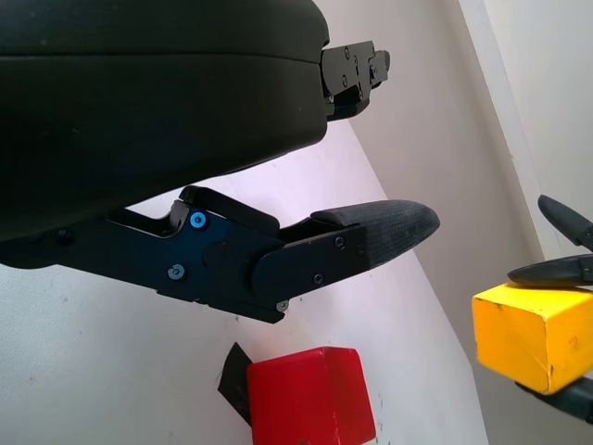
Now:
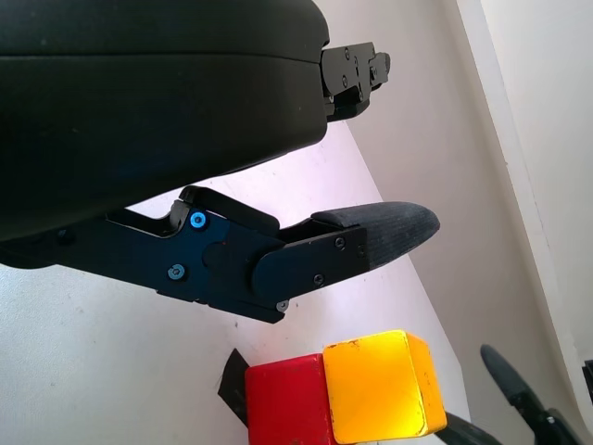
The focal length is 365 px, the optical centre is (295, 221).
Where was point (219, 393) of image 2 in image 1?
[219, 389]
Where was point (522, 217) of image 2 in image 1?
[528, 211]
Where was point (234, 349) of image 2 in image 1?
[235, 344]
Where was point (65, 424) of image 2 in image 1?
[49, 421]
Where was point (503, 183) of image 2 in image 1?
[509, 176]
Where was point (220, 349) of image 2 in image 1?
[219, 341]
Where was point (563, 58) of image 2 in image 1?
[569, 47]
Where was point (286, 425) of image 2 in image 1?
[292, 423]
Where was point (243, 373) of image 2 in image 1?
[244, 369]
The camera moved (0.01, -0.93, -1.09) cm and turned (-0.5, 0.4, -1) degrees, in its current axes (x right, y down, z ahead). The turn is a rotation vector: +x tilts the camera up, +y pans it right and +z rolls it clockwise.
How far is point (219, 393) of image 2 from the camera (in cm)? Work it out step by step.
Match in image 1: (219, 389)
Lens distortion: small
With the camera's turn undone = (219, 389) rotated by (0.5, -0.4, 1) degrees = (214, 384)
Disparity in y = 384 − 393 = -9 px, too small to triangulate
Depth ≈ 18.6 cm
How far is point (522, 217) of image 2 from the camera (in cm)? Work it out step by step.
Match in image 1: (528, 211)
Lens distortion: small
With the camera's turn undone = (528, 211) rotated by (0.5, -0.4, 1) degrees = (525, 212)
Disparity in y = 212 − 217 = -5 px, too small to triangulate
Depth ≈ 68.7 cm
